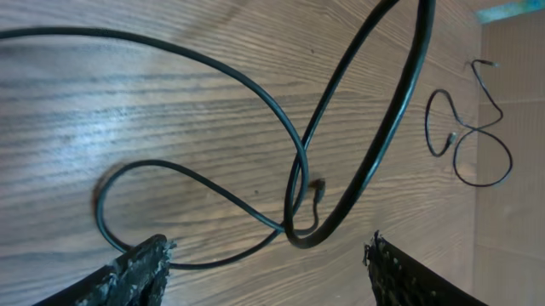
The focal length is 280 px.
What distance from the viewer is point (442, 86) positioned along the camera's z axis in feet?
1.83

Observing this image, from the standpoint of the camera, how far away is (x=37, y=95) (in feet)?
0.51

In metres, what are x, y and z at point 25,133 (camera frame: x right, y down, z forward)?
(-0.137, -0.011, 0.151)

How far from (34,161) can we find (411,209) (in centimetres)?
50.8

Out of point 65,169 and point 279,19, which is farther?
point 279,19

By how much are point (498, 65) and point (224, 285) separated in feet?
2.78

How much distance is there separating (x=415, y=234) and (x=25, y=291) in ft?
1.73

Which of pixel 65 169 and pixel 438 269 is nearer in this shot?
pixel 65 169

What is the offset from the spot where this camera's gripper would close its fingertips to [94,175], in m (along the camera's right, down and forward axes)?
(-0.112, -0.020, 0.078)

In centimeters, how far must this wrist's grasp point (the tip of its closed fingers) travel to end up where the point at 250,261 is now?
17.6

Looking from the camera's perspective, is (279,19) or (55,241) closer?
(55,241)

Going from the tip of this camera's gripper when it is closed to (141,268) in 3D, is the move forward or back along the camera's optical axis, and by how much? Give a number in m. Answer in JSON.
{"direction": "back", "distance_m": 0.019}

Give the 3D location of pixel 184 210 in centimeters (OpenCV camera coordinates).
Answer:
(-6.8, 4.4, 21.3)

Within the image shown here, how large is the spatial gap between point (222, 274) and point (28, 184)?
153 mm

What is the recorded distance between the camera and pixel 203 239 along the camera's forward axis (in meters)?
0.23

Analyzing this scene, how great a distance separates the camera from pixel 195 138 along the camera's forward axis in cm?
21.7

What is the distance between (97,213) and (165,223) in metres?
0.05

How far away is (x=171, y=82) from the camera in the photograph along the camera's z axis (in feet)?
0.67

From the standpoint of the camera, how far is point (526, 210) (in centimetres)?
67.4

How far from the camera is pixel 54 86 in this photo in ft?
0.52

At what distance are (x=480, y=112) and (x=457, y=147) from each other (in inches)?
7.51

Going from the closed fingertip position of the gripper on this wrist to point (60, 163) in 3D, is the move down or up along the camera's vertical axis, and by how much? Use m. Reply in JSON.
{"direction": "up", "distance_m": 0.028}

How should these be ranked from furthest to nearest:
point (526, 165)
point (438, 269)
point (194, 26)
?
1. point (526, 165)
2. point (438, 269)
3. point (194, 26)

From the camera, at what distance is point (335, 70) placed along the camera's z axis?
0.33 m

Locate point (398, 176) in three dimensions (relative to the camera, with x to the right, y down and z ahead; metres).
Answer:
(0.203, 0.037, 0.446)

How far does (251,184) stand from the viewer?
254 mm

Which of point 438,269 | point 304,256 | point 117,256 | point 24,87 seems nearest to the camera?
point 24,87
